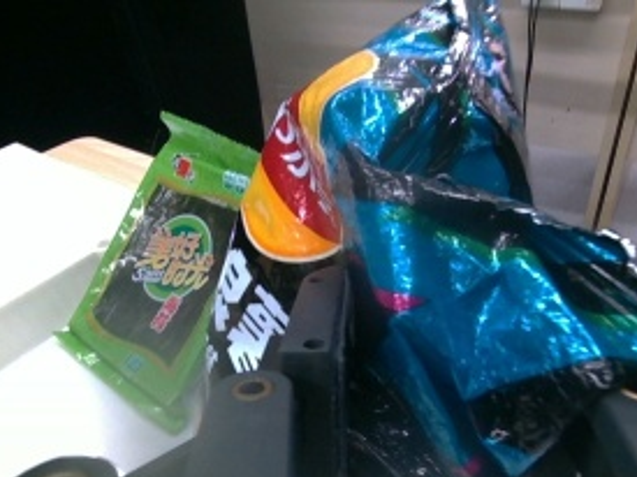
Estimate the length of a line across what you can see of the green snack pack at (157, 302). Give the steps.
Actual size ~ 14.7 cm
Endpoints: (115, 389), (235, 143)
Size in the image = sqrt((235 - 115)**2 + (389 - 143)**2) = 274 px
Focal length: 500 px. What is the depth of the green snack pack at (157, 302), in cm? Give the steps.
Distance = focal length * actual size / size in the image = 500 * 14.7 / 274 = 26.8 cm
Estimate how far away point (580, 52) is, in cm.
113.5
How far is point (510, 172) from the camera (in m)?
0.116
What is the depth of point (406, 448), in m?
0.092
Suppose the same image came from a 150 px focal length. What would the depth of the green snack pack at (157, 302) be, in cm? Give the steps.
Distance = focal length * actual size / size in the image = 150 * 14.7 / 274 = 8.0 cm
